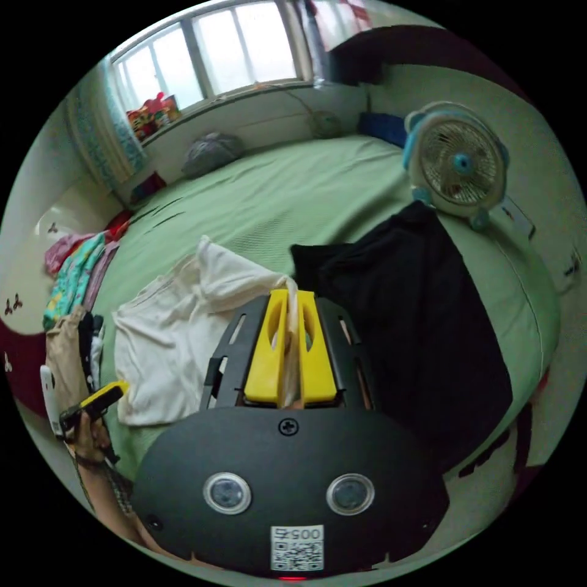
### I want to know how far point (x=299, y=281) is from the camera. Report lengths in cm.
That's 24.4 cm.

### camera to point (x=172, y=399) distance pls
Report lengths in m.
The camera is 0.200 m from point (x=172, y=399).

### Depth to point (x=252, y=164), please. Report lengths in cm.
Close to 71.5 cm.

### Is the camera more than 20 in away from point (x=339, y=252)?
No

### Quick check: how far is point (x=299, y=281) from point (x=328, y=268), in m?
That's roughly 0.045 m.

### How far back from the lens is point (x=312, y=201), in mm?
The depth is 388 mm.

